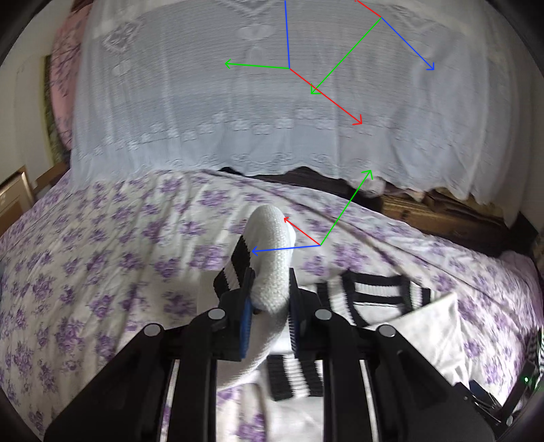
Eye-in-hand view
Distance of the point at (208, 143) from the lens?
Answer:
57 cm
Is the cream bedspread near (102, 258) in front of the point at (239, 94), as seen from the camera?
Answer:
yes
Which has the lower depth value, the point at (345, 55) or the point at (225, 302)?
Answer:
the point at (225, 302)
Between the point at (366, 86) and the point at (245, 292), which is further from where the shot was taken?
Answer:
the point at (366, 86)
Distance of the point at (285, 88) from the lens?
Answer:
46 cm
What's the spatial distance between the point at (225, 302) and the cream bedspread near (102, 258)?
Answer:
38 cm
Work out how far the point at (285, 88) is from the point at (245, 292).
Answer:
53 cm
